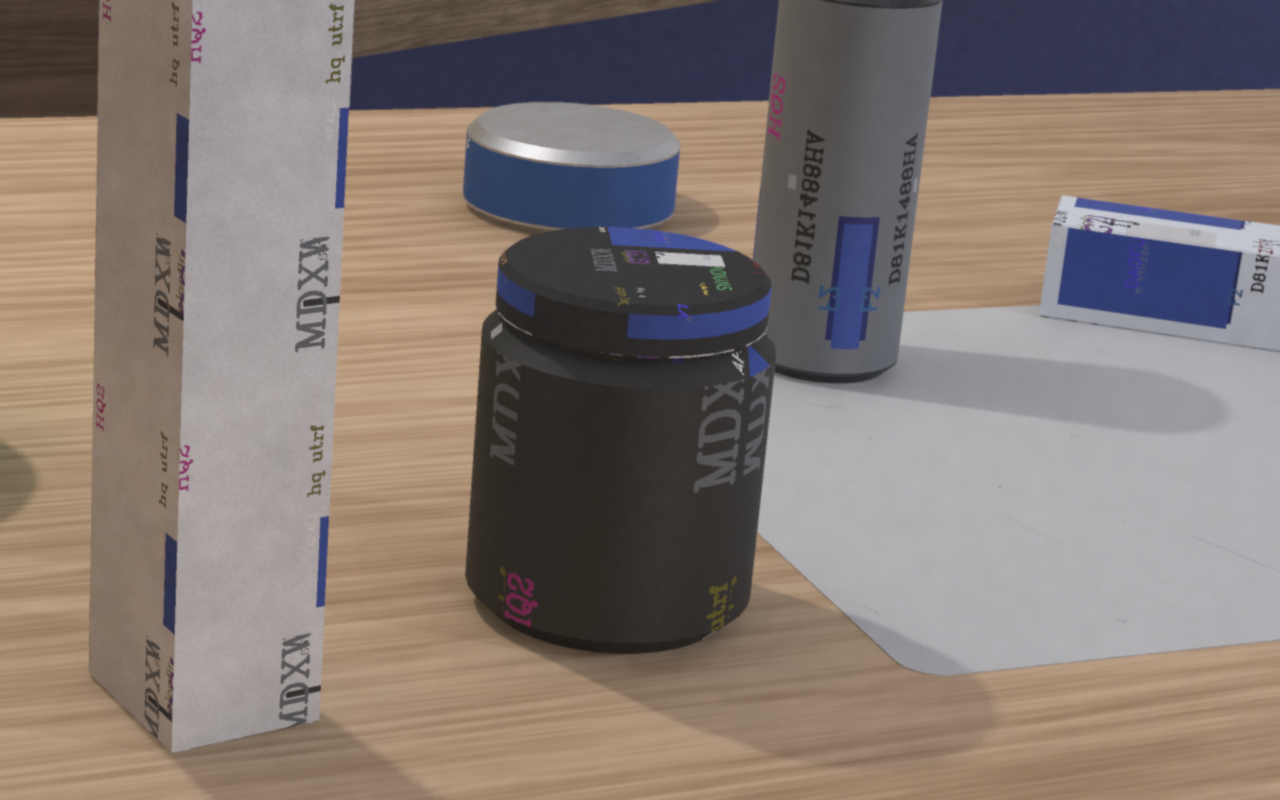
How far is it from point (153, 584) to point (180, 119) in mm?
112

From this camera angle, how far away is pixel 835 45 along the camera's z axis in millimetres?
861

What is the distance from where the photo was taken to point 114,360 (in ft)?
2.019

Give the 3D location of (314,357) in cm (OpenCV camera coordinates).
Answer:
(-7.3, -1.0, 60.5)

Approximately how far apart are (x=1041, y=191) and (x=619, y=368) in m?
0.544

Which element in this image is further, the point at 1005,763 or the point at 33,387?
the point at 33,387

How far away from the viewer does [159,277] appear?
0.590 m

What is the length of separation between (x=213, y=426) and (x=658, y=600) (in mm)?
138

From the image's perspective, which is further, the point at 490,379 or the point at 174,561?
the point at 490,379

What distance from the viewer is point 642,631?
0.682 meters

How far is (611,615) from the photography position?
67.9 centimetres

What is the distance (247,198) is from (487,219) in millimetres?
472

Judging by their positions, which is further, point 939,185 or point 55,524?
point 939,185

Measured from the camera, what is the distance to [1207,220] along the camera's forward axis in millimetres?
1003

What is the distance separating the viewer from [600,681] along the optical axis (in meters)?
0.674

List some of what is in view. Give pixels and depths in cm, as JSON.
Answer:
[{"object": "jar", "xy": [620, 438], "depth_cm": 66.3}]

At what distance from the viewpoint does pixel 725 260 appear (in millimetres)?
698

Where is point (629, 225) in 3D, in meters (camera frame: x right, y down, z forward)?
(-0.004, -0.068, 1.041)
